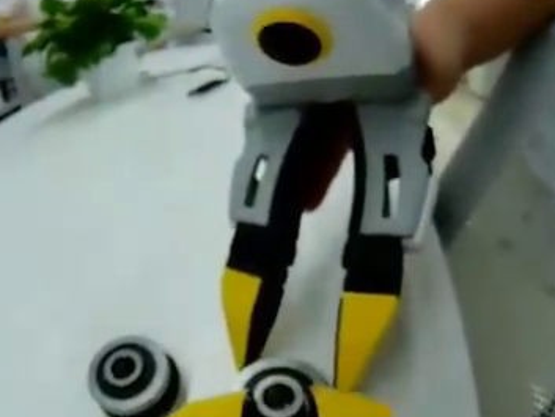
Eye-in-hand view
**Question:** is the wheel at [279, 400] closer than 70 millimeters to the camera
A: No
B: Yes
**Answer:** A

**Question:** Does the spot at pixel [183, 222] fall at a range of less than 100 millimeters from the camera?
A: No
B: Yes
**Answer:** A

**Question:** Given the spot at pixel [52, 101] and the spot at pixel [497, 84], return the one closer to the camera.
A: the spot at pixel [497, 84]
B: the spot at pixel [52, 101]
**Answer:** A

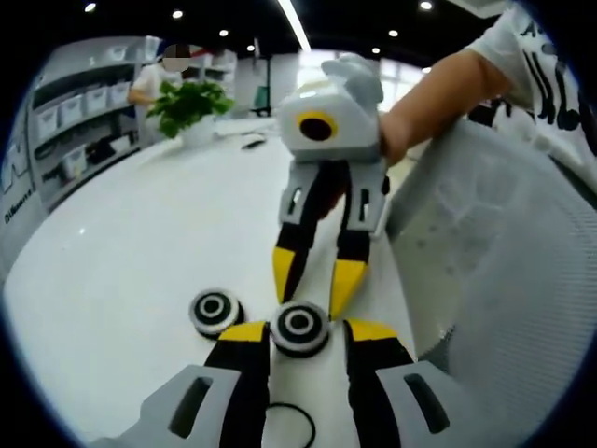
**Question:** is the wheel at [298, 328] closer than 71 millimeters to the camera
A: No
B: Yes
**Answer:** A

**Question:** Does the spot at pixel [348, 163] fall at a range of less than 330 millimeters from the camera?
A: No
B: Yes
**Answer:** B

**Question:** Given the spot at pixel [241, 81] and the spot at pixel [222, 327], return the one closer to the camera.
A: the spot at pixel [241, 81]
B: the spot at pixel [222, 327]
**Answer:** B

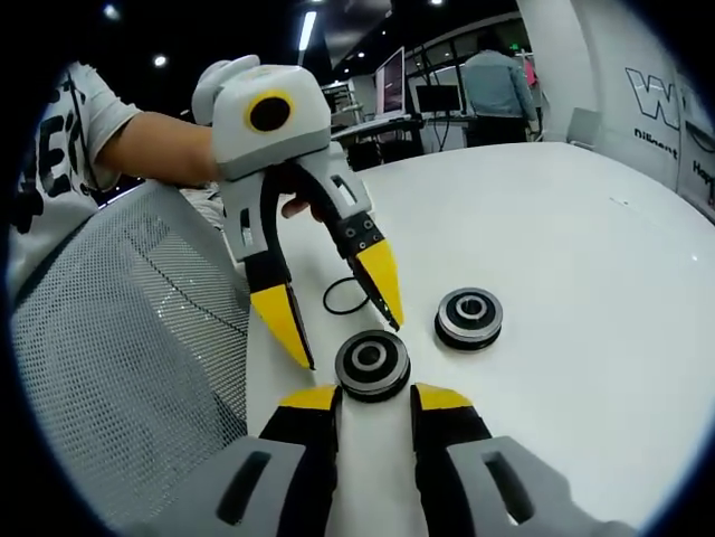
**Question:** is the spot at pixel [365, 77] closer than 8000 millimeters to the camera
A: Yes
B: No
**Answer:** A

**Question:** Does the spot at pixel [266, 178] fall at a range of less than 80 millimeters from the camera?
A: Yes
B: No
**Answer:** B

**Question:** Given the spot at pixel [428, 118] and the spot at pixel [384, 244], return the one closer to the camera.
A: the spot at pixel [428, 118]
B: the spot at pixel [384, 244]
**Answer:** B

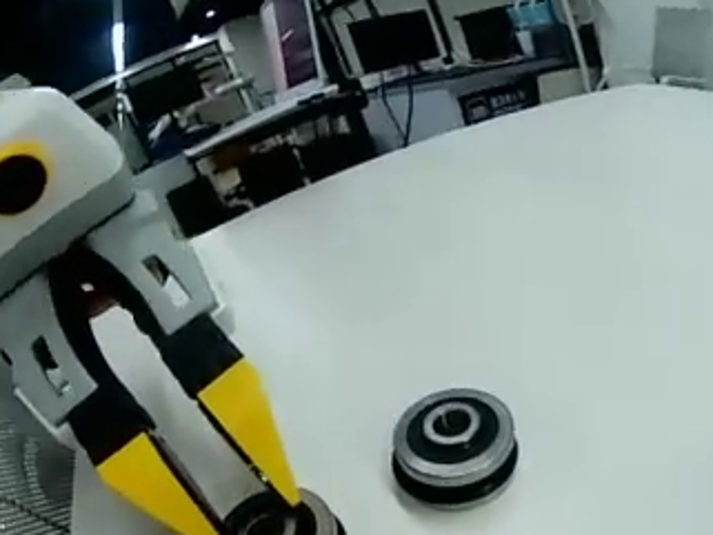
**Question:** is the spot at pixel [336, 334] closer than 100 millimeters to the camera
A: Yes
B: No
**Answer:** B

**Question:** Does the spot at pixel [614, 216] fall at a range of less than 530 millimeters from the camera?
A: Yes
B: No
**Answer:** A

**Question:** Given the spot at pixel [549, 271] and the spot at pixel [556, 498], return the one closer to the camera.
A: the spot at pixel [556, 498]
B: the spot at pixel [549, 271]
**Answer:** A

